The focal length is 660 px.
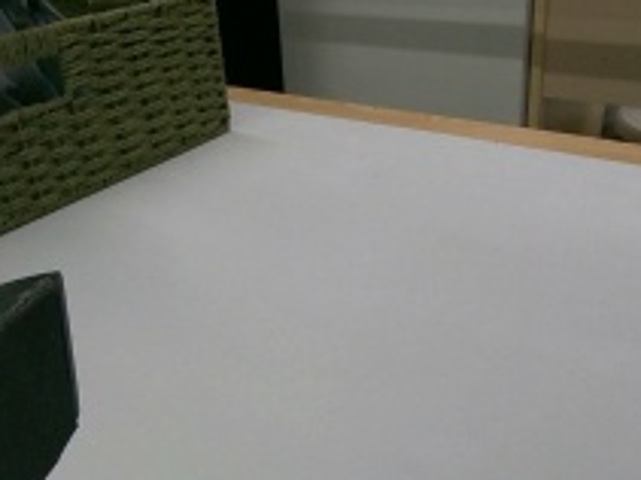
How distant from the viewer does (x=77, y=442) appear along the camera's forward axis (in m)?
0.26

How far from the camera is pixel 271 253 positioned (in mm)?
381

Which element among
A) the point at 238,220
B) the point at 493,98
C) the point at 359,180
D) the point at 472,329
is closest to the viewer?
the point at 472,329

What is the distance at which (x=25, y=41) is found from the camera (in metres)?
0.42

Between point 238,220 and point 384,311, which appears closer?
point 384,311

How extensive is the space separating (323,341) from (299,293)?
45mm

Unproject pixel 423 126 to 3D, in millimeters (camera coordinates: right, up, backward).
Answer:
(88, 96, -562)

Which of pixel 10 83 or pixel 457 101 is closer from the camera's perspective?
pixel 10 83

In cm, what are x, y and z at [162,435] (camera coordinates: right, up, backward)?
(-6.2, -7.7, -25.8)

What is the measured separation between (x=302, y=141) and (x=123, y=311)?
248 mm

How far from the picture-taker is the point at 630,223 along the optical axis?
0.37 metres

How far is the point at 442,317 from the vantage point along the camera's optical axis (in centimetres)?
30.9

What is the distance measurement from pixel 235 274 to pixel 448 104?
140.4 cm

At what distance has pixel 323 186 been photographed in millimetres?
455

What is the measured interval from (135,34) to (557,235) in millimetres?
325

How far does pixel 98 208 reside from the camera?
1.508 feet

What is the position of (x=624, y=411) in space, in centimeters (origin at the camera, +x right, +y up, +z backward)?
(11.5, -6.5, -24.5)

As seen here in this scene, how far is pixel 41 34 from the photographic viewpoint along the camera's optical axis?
1.399 feet

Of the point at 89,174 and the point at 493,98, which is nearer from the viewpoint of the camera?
the point at 89,174

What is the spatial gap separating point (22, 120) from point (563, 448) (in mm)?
373

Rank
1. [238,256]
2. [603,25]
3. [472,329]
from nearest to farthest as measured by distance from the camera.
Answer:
[472,329], [238,256], [603,25]

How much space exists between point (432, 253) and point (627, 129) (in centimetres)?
158.9

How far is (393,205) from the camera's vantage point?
16.62 inches
